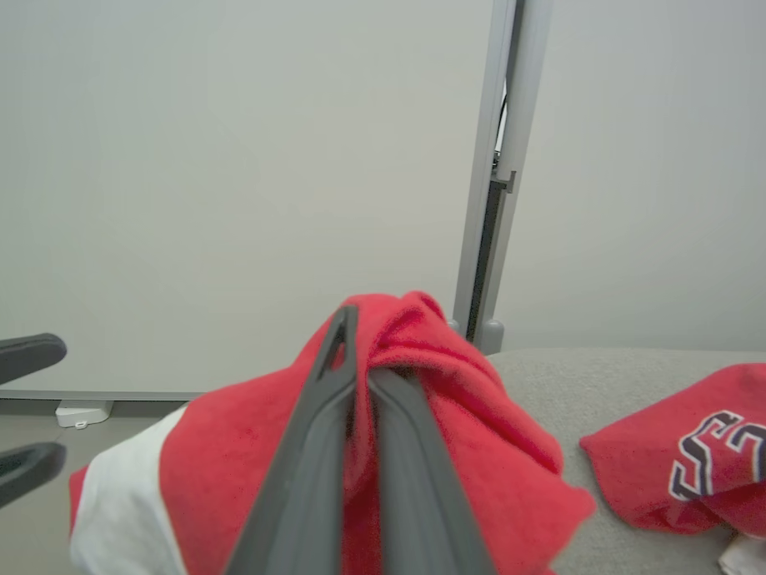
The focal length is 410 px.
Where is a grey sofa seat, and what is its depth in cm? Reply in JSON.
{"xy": [580, 386], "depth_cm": 38.3}
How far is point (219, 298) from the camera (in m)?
0.700
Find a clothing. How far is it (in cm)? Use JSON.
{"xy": [762, 451], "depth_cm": 18.7}
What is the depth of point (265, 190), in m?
0.623
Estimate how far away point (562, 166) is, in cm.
61.6
